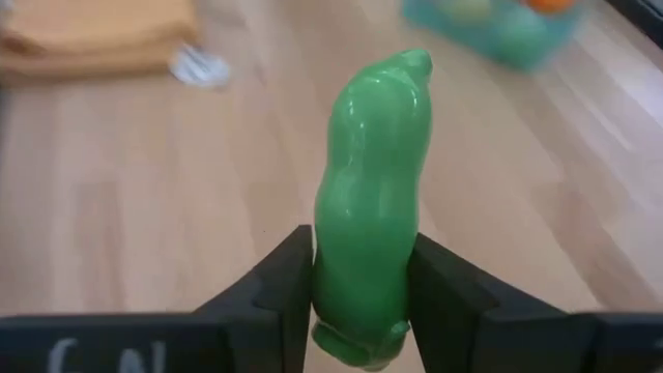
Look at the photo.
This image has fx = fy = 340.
**Which direction, left or right in the image, do you nudge the small white tag at (199, 67) to move it farther from the green pod at (378, 136)? Return JSON.**
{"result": "left"}

**In a top-to-bottom list of what's in the photo, would the green pod at (378, 136) be placed ahead of the small white tag at (199, 67)? Return JSON.**
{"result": "no"}

**Imagine walking toward the camera from a point far beyond both objects along its line of sight. Which would you reach second, the green pod at (378, 136) or the small white tag at (199, 67)? Return JSON.**
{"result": "the green pod"}

**If a gripper meant to grasp the rightmost of the small white tag at (199, 67) or the green pod at (378, 136) in the image slipped onto the other one, which did it end up grasping? Return JSON.**
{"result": "the small white tag"}

